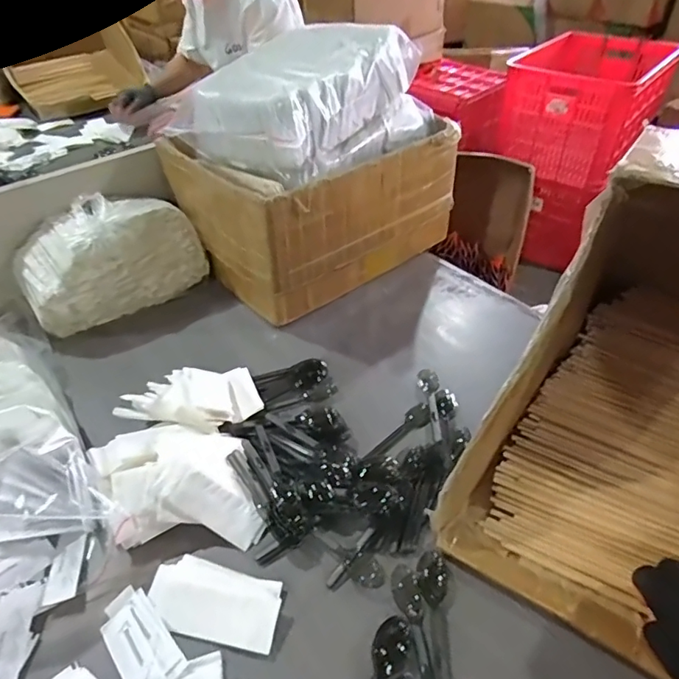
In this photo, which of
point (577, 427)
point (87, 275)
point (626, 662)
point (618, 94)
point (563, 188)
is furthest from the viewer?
point (563, 188)

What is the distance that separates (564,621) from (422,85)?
190.5 cm

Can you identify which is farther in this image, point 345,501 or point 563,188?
point 563,188

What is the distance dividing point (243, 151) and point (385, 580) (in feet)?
1.94

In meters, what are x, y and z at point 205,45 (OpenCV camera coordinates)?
(-0.361, -0.795, 1.365)

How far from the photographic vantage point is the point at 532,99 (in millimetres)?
1705

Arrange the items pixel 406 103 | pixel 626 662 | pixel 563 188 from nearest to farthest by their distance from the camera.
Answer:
pixel 626 662 → pixel 406 103 → pixel 563 188

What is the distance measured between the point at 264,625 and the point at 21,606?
0.742 ft

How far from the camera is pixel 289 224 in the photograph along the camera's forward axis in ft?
2.24

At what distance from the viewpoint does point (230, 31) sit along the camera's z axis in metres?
1.22

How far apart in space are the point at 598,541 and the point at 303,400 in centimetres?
36.4

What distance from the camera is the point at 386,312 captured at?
80.4 cm

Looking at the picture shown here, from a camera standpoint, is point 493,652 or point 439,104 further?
point 439,104

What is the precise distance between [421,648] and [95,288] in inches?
25.17

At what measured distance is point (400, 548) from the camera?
1.682ft

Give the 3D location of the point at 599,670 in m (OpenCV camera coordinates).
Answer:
(0.224, 0.286, 0.436)

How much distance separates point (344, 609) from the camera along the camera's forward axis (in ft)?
1.57

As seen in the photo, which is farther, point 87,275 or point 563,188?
point 563,188

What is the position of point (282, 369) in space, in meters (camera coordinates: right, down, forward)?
(-0.082, 0.043, 0.725)

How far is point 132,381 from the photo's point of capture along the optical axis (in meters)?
0.70

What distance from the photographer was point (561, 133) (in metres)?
1.68

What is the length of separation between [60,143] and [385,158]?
1.05 meters

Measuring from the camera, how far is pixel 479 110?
1811 millimetres
